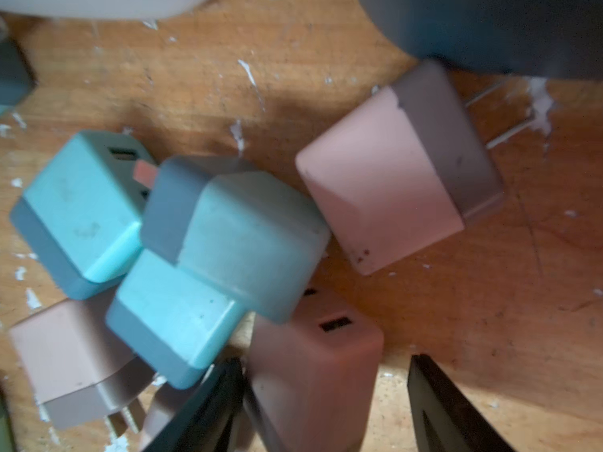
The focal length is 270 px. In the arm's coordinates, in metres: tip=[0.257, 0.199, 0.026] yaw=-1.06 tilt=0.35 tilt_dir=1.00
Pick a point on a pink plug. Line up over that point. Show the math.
Pink plug: pixel (315, 378)
Where the gripper would land: (327, 371)
Gap right in the image ≈ 0.001 m
Gap up in the image ≈ 0.013 m, ignoring height (the point only appears below the landing spot because of the viewpoint)
Image right, in the arm's axes = (cos(yaw), sin(yaw)) = (cos(-1.06), sin(-1.06)) = (0.489, -0.872)
Image up, in the arm's axes = (-sin(yaw), cos(yaw)) = (0.872, 0.489)
Move = gap right × image right + gap up × image up = 0.001 × (0.489, -0.872) + 0.013 × (0.872, 0.489) = (0.012, 0.005) m
New position = tip + move = (0.257, 0.199) + (0.012, 0.005) = (0.269, 0.204) m
Length of the move = √(0.012² + 0.005²) = 0.013 m
Lined up before the move (within 0.02 m)? 0.013 < 0.02, so yes
